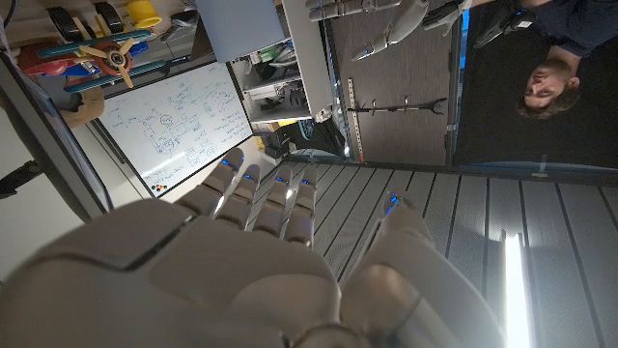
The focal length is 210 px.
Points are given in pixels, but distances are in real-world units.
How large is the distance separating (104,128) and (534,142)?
3.13 metres

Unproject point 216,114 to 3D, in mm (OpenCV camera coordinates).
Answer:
(-851, -579, 2070)

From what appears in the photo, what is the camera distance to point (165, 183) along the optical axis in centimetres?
188.0

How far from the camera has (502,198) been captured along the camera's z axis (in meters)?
1.67

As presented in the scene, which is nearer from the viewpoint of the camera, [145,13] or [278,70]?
[145,13]

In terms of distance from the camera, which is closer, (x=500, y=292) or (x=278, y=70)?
(x=500, y=292)

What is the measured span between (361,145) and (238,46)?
2238 mm

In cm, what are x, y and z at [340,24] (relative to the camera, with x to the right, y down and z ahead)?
(30.0, -120.2, 180.2)

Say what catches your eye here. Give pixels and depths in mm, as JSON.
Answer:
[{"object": "whiteboard", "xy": [179, 116], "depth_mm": 1846}]

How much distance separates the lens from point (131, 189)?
185.3 centimetres

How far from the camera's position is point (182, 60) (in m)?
1.83

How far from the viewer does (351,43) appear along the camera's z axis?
6.034ft

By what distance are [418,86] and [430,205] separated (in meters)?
0.91

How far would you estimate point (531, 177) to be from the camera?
5.618 feet

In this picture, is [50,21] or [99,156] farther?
[99,156]

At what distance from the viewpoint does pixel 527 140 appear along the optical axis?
1.60m

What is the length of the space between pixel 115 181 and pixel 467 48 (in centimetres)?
282.5

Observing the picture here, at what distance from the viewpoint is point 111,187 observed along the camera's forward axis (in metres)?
1.74
